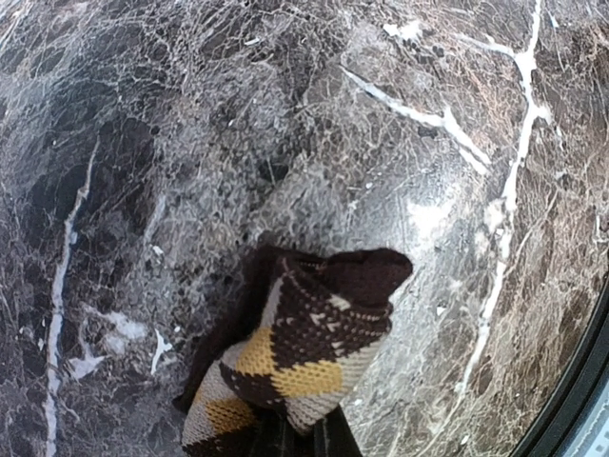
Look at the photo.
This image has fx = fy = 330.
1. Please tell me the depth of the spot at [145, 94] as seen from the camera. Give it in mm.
106 mm.
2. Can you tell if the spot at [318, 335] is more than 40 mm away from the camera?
yes
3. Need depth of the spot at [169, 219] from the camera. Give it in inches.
Its depth is about 4.2 in.
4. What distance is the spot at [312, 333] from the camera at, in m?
About 0.067 m from the camera.
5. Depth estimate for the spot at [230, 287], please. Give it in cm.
Roughly 10.9 cm from the viewpoint.
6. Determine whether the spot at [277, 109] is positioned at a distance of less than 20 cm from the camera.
yes
